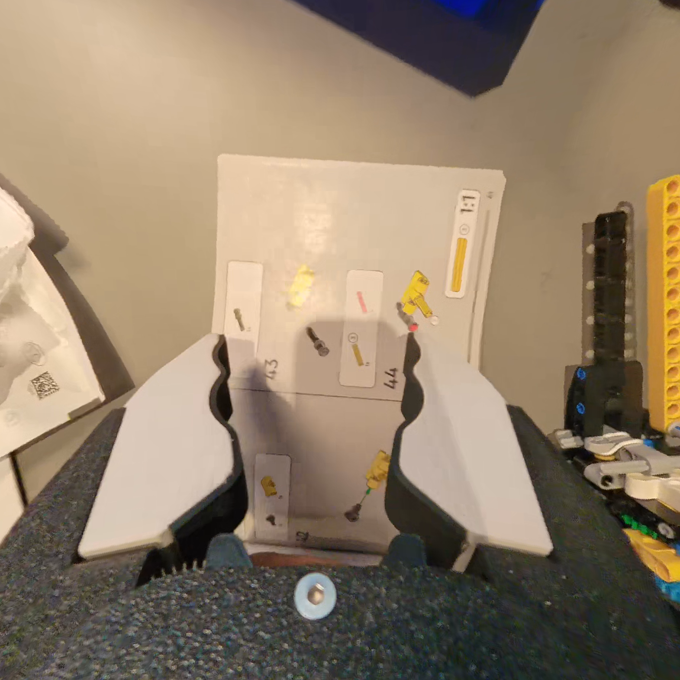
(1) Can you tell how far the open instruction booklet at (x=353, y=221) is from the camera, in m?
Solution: 0.161 m
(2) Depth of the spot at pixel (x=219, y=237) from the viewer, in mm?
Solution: 160 mm
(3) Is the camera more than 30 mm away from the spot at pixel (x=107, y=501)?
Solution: yes
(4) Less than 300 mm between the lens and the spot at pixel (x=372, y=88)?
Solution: yes
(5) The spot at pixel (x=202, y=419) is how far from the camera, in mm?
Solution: 82 mm
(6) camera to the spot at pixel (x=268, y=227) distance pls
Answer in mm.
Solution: 160 mm
